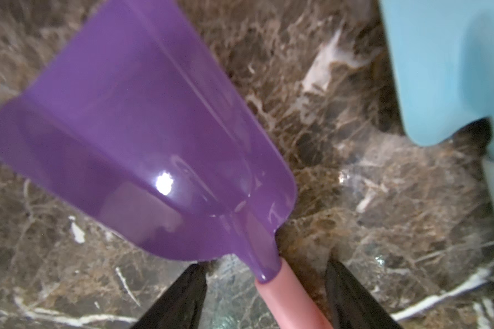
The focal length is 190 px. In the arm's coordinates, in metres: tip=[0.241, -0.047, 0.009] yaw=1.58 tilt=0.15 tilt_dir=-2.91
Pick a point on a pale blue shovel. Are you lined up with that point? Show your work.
Pale blue shovel: at (462, 72)
Going straight down, the gripper lands at: (266, 272)
Offset right in the picture ≈ 0.059 m
Offset up in the picture ≈ 0.085 m
Picture right, in the arm's axes = (cos(yaw), sin(yaw)) = (cos(1.58), sin(1.58)) = (-0.009, 1.000)
Picture up, in the arm's axes = (-sin(yaw), cos(yaw)) = (-1.000, -0.009)
Move = offset right × picture right + offset up × picture up = 0.059 × (-0.009, 1.000) + 0.085 × (-1.000, -0.009) = (-0.086, 0.058) m
Target = tip + move = (0.241, -0.047) + (-0.086, 0.058) = (0.155, 0.011) m
Distance to move = √((-0.086)² + 0.058²) = 0.104 m
Lined up (within 0.02 m)? 0.104 ≥ 0.02, so no
